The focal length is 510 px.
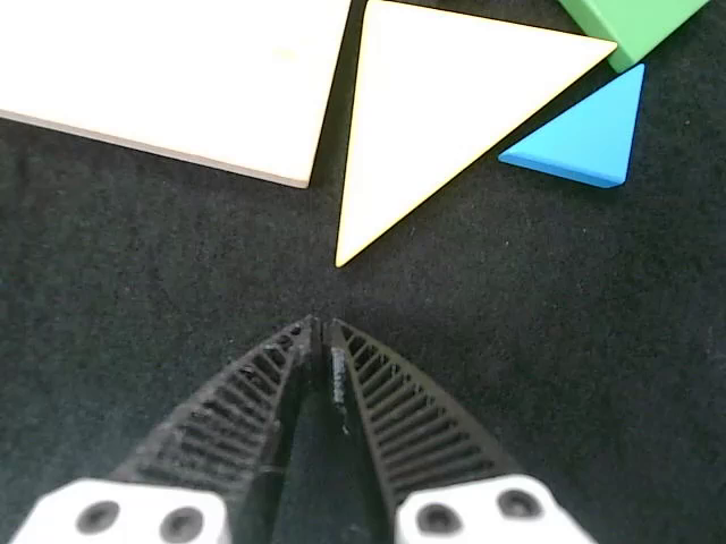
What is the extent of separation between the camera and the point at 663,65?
5.69 inches

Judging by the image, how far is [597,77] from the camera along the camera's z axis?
0.14 meters

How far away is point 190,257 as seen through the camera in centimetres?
13.0

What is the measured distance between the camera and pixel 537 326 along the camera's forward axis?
0.14 m

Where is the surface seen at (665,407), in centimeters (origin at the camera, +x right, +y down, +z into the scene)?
(8.0, 3.7, 14.1)

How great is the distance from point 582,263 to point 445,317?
0.135 feet

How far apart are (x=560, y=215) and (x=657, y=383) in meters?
0.05

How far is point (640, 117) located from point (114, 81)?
5.54 inches

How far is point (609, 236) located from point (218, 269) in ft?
0.35

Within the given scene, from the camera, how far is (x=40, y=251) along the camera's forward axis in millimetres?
126

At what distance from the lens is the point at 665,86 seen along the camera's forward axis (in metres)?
0.14

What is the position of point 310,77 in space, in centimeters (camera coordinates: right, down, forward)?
(-1.7, -5.1, 13.4)

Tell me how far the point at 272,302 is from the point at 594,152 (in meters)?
0.09

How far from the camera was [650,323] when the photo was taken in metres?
0.14

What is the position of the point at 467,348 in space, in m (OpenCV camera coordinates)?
(0.025, 0.020, 0.136)

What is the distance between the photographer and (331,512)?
13.1 cm

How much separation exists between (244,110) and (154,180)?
0.03 metres

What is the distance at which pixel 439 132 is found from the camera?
0.443 ft
